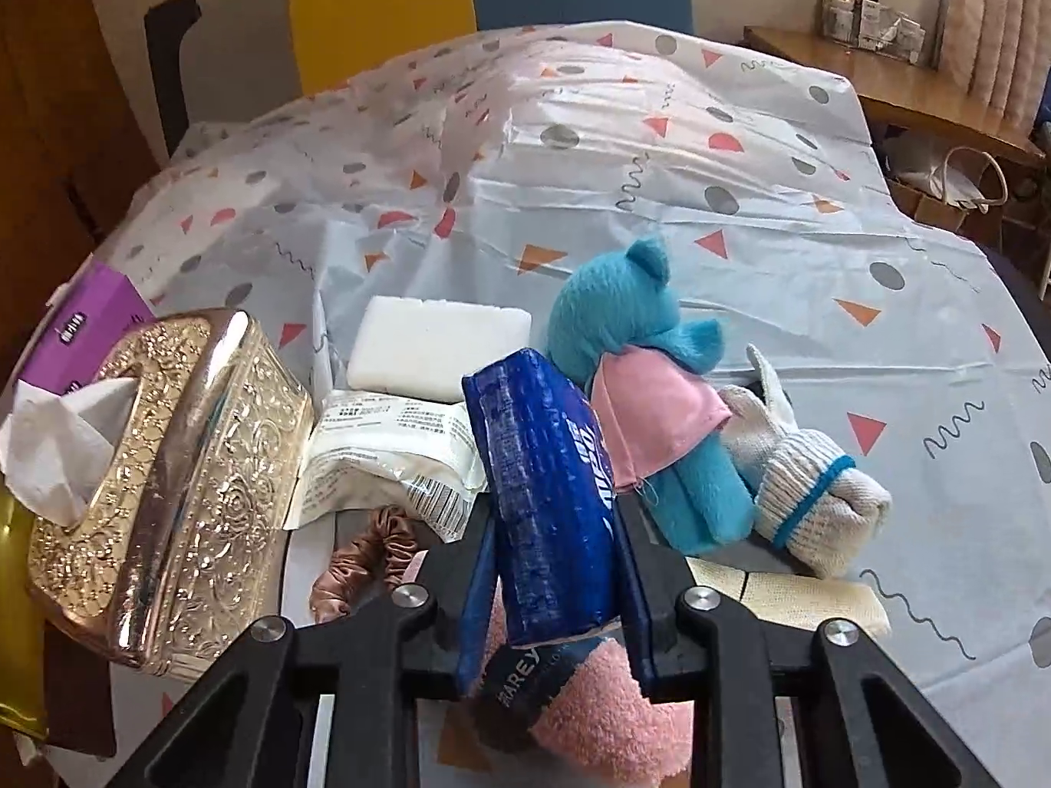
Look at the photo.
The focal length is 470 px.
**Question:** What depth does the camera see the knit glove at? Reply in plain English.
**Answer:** Approximately 6.4 in.

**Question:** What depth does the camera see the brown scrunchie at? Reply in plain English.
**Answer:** Approximately 7.6 in.

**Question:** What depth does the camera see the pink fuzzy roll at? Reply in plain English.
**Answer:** Approximately 5.0 in.

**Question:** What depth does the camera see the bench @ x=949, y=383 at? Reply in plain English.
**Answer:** Approximately 8.9 in.

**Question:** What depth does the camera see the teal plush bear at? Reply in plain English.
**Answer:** Approximately 8.4 in.

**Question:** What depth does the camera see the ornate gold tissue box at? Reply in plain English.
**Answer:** Approximately 5.2 in.

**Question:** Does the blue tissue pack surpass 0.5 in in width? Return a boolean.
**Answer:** true

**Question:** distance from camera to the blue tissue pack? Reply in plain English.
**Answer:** About 4.0 in.

